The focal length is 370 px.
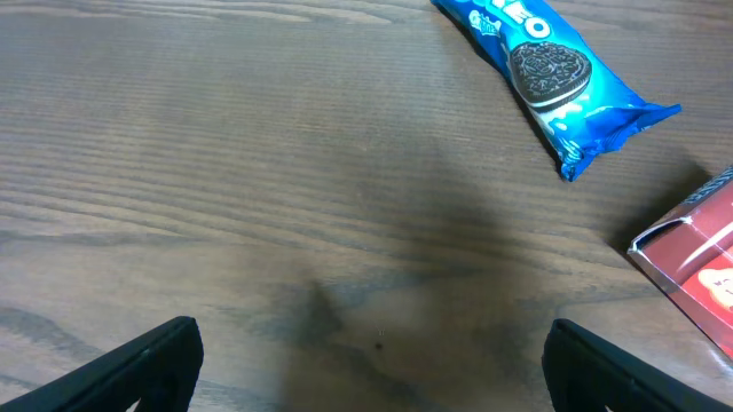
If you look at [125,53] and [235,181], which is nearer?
[235,181]

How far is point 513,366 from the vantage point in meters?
0.160

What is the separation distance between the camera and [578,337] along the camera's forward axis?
7.9 cm

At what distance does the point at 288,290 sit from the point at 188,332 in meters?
0.093

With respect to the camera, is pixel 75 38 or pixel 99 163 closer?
pixel 99 163

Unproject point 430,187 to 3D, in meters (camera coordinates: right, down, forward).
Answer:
(0.033, -0.011, 0.204)

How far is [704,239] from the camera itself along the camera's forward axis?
13.8 centimetres

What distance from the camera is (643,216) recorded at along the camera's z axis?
0.188 metres

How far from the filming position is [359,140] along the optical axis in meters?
0.222

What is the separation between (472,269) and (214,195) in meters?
0.146

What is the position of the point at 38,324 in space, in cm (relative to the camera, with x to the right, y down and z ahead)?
(-16.5, 5.9, 18.4)

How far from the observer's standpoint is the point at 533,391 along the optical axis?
15.5cm

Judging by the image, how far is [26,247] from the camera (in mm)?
204

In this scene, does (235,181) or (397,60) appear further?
(397,60)

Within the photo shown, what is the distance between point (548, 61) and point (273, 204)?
165 mm

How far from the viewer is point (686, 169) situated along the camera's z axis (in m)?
0.198

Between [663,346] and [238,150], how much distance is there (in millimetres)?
237

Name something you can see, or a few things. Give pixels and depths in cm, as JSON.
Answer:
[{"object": "blue Oreo packet", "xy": [548, 74], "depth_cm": 19.0}, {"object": "red snack packet", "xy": [700, 263], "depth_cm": 14.1}]
